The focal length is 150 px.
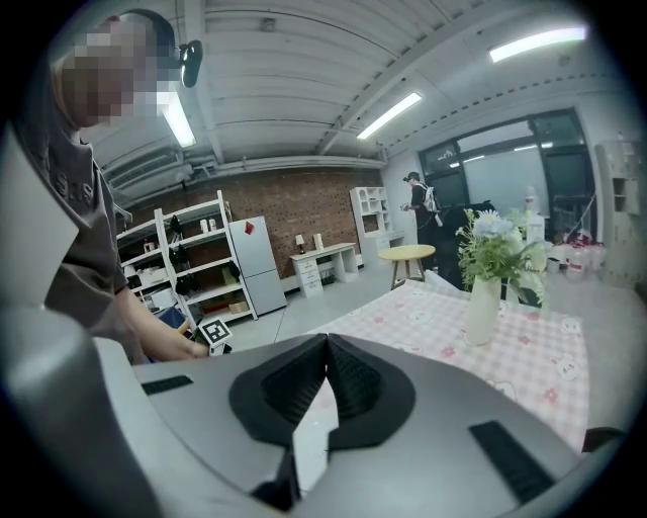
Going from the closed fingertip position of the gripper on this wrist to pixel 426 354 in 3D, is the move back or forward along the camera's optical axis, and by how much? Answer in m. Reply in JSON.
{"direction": "forward", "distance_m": 0.200}

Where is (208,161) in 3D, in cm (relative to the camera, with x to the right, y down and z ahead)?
(-194.7, -162.8, 189.0)

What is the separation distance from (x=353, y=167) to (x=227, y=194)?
117.09 inches

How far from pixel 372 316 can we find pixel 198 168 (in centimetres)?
307.6

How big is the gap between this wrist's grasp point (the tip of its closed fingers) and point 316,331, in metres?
0.462

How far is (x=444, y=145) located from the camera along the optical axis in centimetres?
240.3

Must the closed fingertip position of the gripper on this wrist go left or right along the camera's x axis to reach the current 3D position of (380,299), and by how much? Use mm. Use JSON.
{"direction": "right", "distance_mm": 240}

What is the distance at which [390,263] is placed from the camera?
3479mm

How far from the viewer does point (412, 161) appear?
3009mm

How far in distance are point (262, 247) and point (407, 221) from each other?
136.77 inches

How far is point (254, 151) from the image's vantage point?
2.409 metres

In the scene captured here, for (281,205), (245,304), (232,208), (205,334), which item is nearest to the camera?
(205,334)

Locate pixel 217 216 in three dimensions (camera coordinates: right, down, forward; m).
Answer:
(-1.980, -0.798, 2.383)

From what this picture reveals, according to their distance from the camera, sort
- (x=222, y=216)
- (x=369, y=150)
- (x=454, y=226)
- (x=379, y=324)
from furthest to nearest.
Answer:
(x=369, y=150), (x=222, y=216), (x=454, y=226), (x=379, y=324)

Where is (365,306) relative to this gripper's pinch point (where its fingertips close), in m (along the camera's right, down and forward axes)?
(0.169, 0.140, 0.504)

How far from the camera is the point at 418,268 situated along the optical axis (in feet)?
9.064

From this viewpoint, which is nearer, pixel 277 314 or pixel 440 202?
pixel 277 314

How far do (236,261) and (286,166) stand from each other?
1.980 m

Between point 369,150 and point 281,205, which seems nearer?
point 281,205

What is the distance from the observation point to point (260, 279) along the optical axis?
7.446ft

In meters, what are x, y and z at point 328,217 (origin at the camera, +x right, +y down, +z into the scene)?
(0.034, -0.958, 3.341)

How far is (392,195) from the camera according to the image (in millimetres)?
3784

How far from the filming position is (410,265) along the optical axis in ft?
9.810

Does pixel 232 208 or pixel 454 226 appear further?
pixel 232 208

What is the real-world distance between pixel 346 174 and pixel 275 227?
215.4 cm

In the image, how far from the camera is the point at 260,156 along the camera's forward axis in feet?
8.697

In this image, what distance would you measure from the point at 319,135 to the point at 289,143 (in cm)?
60.3
